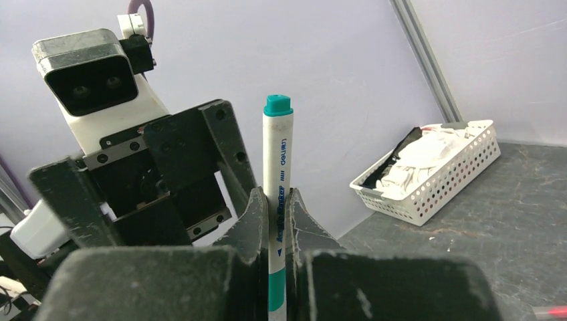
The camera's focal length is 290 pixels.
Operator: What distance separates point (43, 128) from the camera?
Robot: 59.9 cm
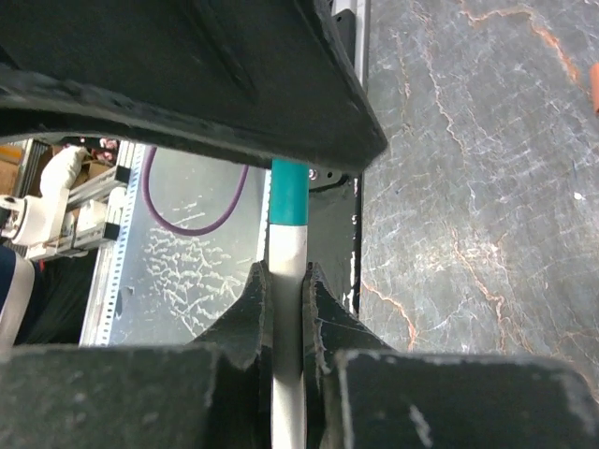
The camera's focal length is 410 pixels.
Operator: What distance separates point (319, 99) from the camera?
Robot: 9.1 cm
